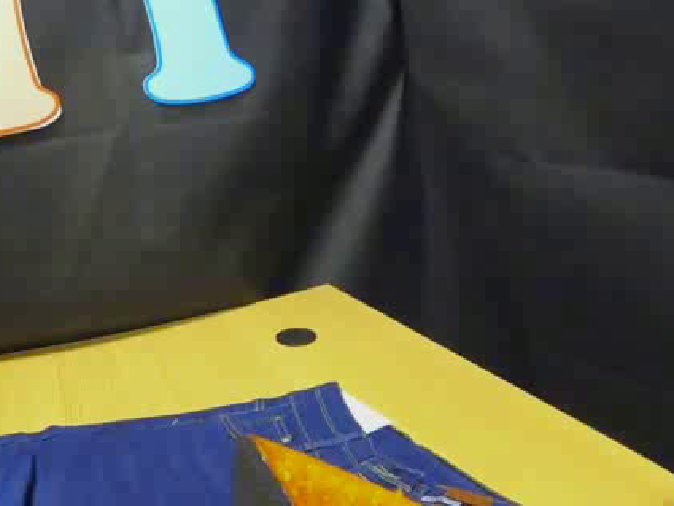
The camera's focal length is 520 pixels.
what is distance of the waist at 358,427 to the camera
Approx. 0.417 m.

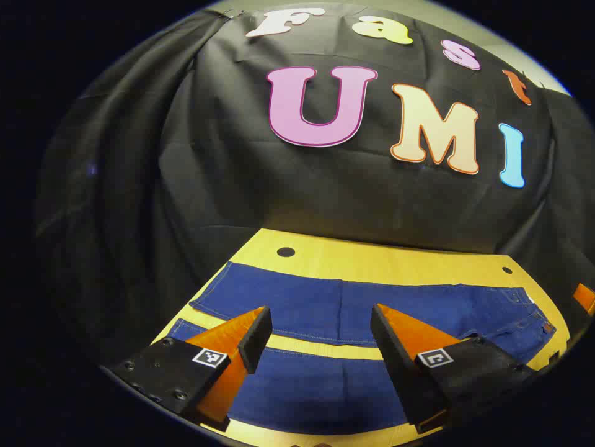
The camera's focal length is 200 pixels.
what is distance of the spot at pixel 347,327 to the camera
Approx. 0.282 m.

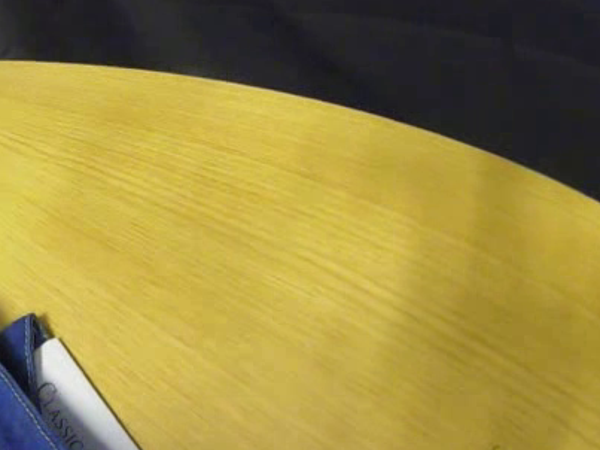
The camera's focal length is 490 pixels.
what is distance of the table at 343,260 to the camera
Approx. 0.173 m.

